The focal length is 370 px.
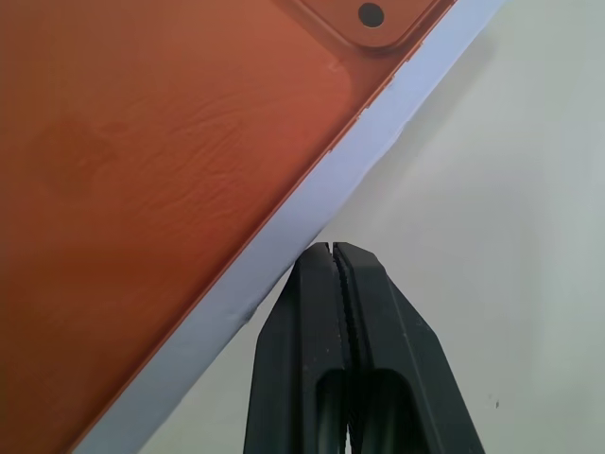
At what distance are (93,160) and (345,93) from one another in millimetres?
68

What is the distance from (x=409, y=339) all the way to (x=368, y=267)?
0.018m

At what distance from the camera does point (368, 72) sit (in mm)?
103

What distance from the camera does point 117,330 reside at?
8.6 centimetres

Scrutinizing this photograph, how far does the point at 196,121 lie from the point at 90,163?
0.028 metres

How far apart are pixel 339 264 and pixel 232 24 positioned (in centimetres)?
7.1

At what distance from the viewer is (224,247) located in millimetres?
93

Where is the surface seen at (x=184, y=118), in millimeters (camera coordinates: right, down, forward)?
(-29, -27, 94)

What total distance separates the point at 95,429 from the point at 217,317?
0.106ft

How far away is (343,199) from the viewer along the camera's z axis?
0.291 ft

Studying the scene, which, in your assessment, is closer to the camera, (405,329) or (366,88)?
(405,329)

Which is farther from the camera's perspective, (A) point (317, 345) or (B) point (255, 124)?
(B) point (255, 124)

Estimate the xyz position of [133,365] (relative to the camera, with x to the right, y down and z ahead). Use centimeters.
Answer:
(-3.8, 3.2, 8.6)

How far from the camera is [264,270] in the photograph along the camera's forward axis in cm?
8.2

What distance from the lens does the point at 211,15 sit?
10.0cm

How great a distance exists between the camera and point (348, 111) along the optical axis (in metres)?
0.101

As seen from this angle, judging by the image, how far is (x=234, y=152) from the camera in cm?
9.6

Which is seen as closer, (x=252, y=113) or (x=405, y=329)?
(x=405, y=329)

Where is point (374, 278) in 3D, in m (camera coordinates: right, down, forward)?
(0.015, 0.010, 0.075)

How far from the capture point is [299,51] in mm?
101
